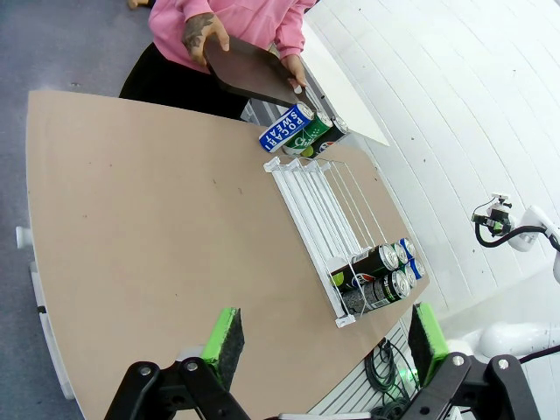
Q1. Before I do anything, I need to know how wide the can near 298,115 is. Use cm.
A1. I'd put it at 4.9 centimetres.

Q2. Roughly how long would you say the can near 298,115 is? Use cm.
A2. Around 14.1 centimetres, longest side.

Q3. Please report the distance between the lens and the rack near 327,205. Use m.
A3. 0.798 metres, roughly.

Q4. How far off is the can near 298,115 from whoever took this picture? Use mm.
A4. The can near 298,115 sits about 655 millimetres away.

